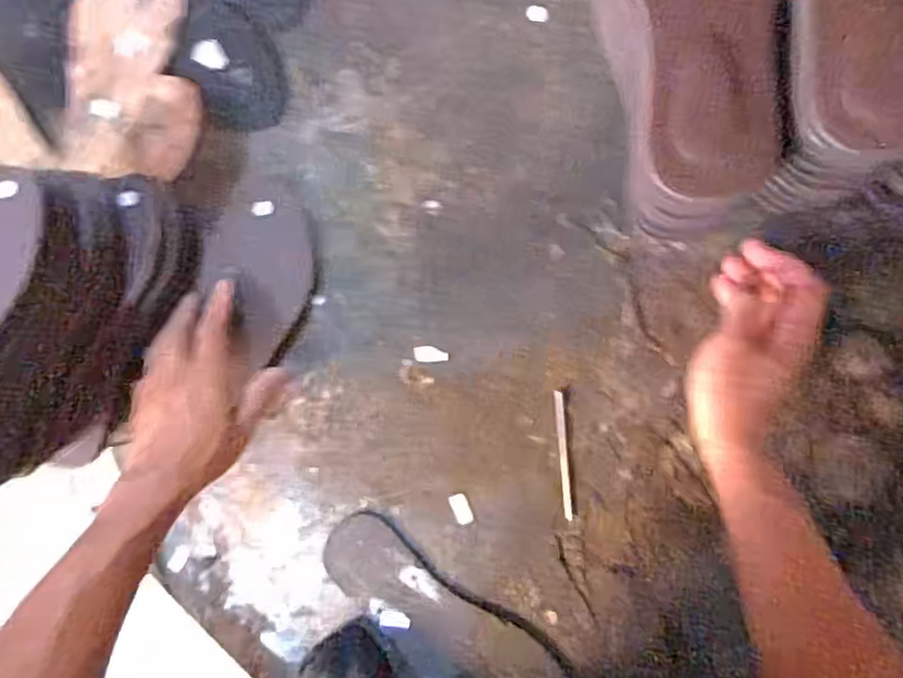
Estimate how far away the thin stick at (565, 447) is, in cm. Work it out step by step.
Endpoints: (559, 388), (570, 523)
Real size ≈ 11.1 cm
Size in pixels = √((570 − 559)² + (523 − 388)²) = 135 px
Focal length ≈ 650 px
Depth = focal length × real size / size in pixels = 650 × 11.1 / 135 = 53.4 cm
